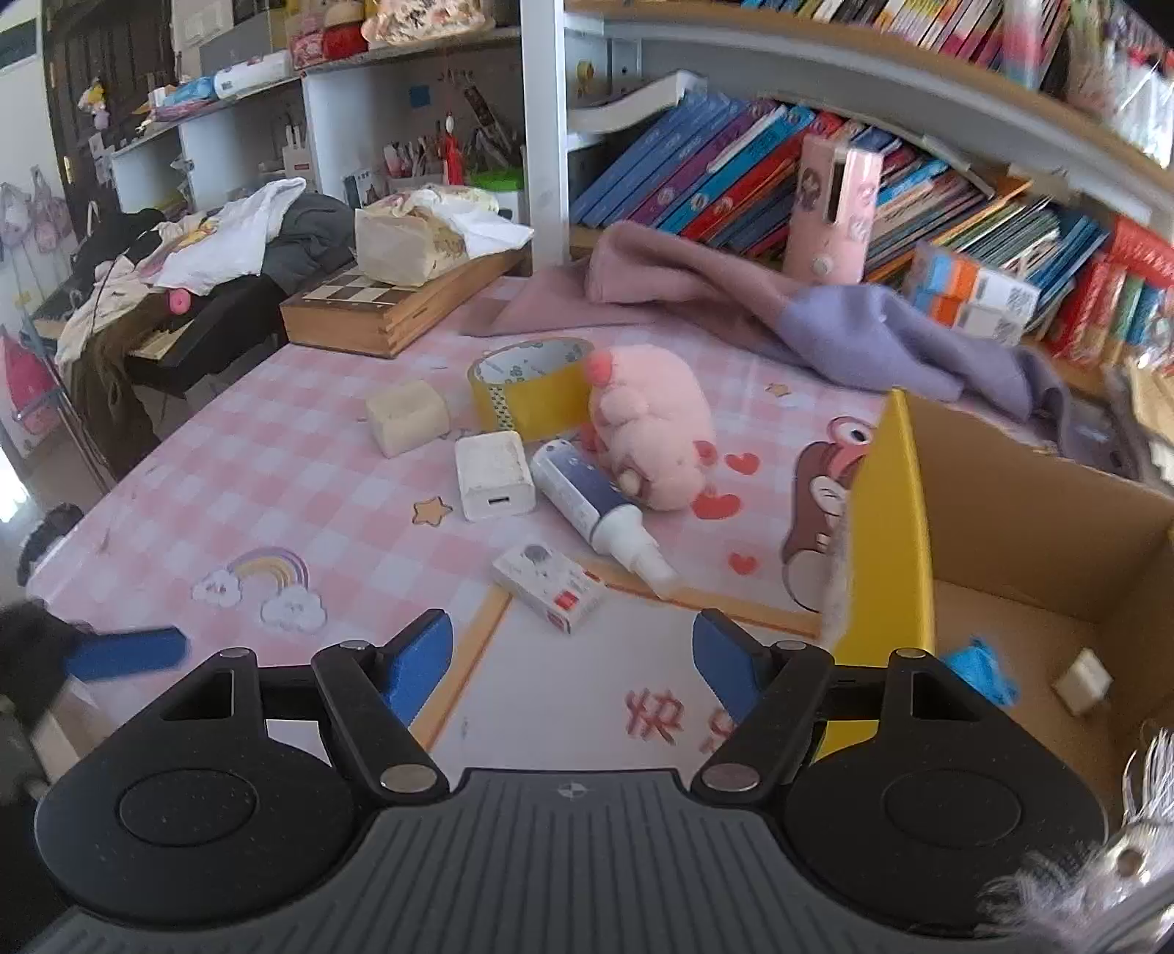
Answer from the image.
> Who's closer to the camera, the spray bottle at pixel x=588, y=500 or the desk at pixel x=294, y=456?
spray bottle
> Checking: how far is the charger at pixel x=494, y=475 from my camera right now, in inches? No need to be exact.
13
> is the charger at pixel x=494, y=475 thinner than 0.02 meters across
no
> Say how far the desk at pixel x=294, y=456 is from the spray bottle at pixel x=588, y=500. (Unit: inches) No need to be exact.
9
